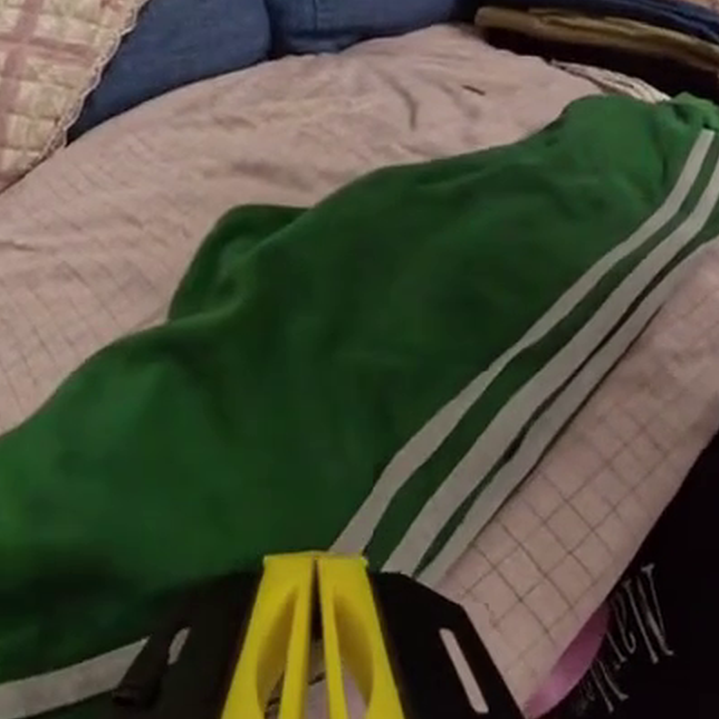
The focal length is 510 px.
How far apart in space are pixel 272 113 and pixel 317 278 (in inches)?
26.59

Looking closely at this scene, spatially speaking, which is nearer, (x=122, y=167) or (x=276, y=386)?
(x=276, y=386)

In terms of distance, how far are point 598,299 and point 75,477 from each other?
0.634 m

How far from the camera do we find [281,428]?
19.96 inches

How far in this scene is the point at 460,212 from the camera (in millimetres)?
760

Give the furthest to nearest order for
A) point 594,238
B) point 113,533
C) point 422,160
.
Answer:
point 422,160, point 594,238, point 113,533

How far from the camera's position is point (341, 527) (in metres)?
0.444

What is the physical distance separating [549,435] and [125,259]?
0.694m

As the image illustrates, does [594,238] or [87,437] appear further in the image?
[594,238]

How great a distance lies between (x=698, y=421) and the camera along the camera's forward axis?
1.862ft

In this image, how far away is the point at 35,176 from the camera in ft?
3.563

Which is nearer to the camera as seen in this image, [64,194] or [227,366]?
[227,366]

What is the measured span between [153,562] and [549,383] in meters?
0.450

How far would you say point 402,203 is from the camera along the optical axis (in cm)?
78.4

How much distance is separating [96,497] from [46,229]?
768mm

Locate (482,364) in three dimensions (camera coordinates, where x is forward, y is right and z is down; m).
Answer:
(0.572, 0.135, 0.002)

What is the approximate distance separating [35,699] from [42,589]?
9.1 cm

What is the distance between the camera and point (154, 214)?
90.3 cm

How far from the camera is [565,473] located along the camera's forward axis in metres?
0.507

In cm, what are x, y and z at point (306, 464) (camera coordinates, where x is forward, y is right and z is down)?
(48.3, -5.0, 9.8)

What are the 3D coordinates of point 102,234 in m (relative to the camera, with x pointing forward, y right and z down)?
(0.886, -0.451, -0.256)

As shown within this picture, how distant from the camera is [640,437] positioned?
54.4 cm

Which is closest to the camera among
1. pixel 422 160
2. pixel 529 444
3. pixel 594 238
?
pixel 529 444
